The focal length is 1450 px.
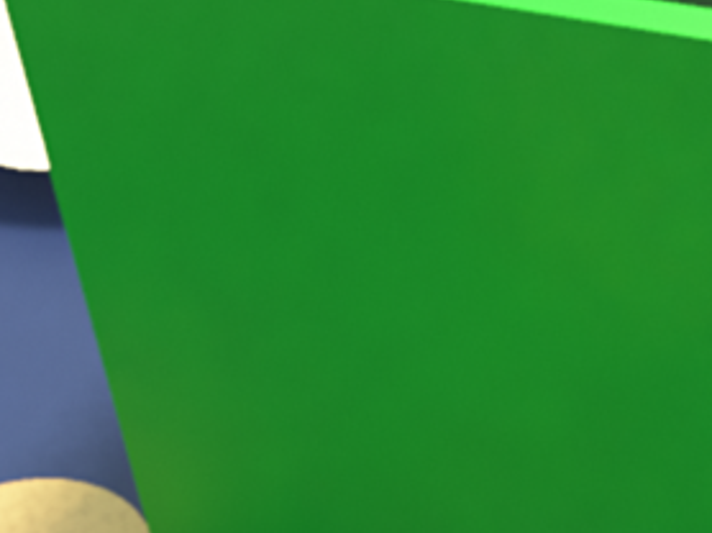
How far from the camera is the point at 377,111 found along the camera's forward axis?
316 mm

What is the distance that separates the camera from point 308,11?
1.011ft

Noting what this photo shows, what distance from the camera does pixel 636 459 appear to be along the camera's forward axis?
342 mm

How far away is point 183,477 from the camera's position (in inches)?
17.07
